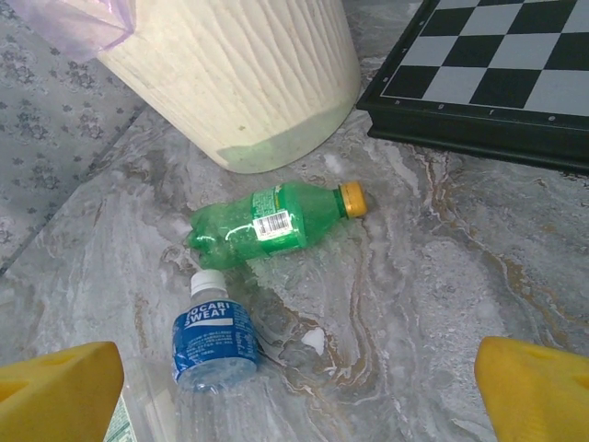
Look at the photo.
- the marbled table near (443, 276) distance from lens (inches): 11
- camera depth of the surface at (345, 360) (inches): 11
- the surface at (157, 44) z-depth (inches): 11
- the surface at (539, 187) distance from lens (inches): 11
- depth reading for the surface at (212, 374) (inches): 10
